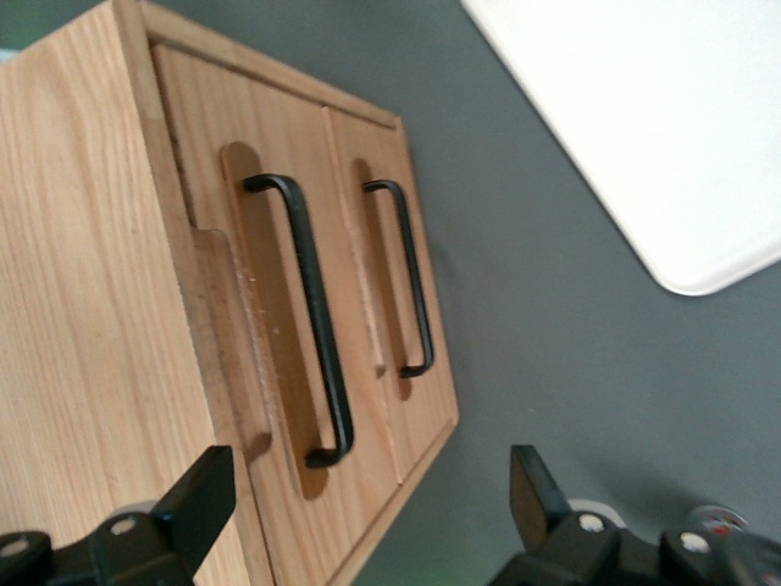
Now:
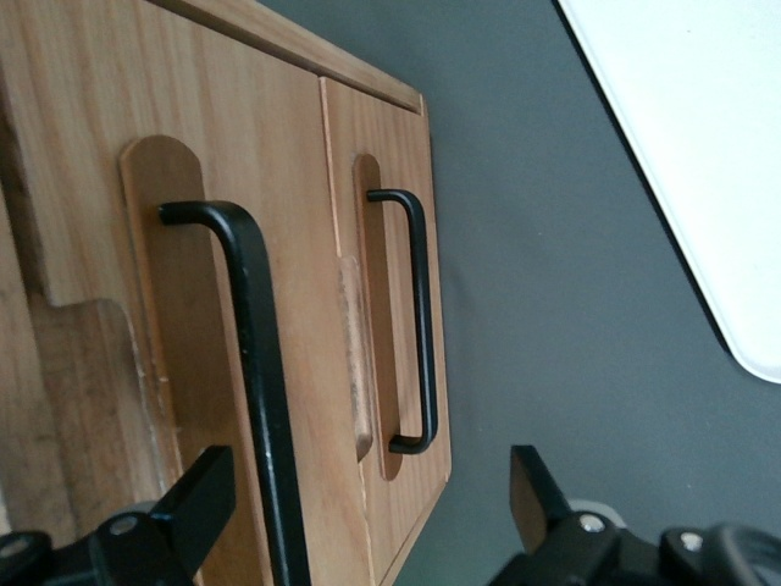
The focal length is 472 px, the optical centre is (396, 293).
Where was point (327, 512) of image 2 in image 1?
[358, 406]
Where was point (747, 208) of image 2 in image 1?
[651, 168]
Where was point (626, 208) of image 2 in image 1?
[564, 181]
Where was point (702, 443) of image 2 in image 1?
[652, 359]
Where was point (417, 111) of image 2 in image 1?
[396, 129]
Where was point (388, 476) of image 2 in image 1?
[402, 397]
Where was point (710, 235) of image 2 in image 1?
[629, 192]
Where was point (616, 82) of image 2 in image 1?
[542, 88]
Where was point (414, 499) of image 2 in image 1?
[426, 428]
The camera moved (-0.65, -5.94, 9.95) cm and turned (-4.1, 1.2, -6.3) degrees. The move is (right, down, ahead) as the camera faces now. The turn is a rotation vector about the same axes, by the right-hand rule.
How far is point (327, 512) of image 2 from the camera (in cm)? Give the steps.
Same point in image 1: (358, 406)
Lens distortion: small
Corrected for the turn = (358, 406) rotated by (4.1, -1.2, 6.3) degrees = (338, 366)
Disparity in y = 366 − 512 = -146 px
Pixels from centre = 366 − 293 = 73 px
Depth = (focal length × move down − pixels from centre × move ahead) ÷ disparity = (472 × (-5.94) − 73 × 9.95) ÷ (-146) = (-2803.68 − 726.35) ÷ (-146) = -3530.03 ÷ (-146) = 24.2 cm
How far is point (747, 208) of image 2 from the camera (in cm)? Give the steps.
Same point in image 1: (651, 168)
Lens distortion: small
Corrected for the turn = (651, 168) rotated by (4.1, -1.2, 6.3) degrees = (657, 162)
Disparity in x = 657 − 747 = -90 px
Pixels from centre = 657 − 396 = 261 px
Depth = (focal length × move right − pixels from centre × move ahead) ÷ disparity = (472 × (-0.65) − 261 × 9.95) ÷ (-90) = (-306.8 − 2596.95) ÷ (-90) = -2903.75 ÷ (-90) = 32.3 cm
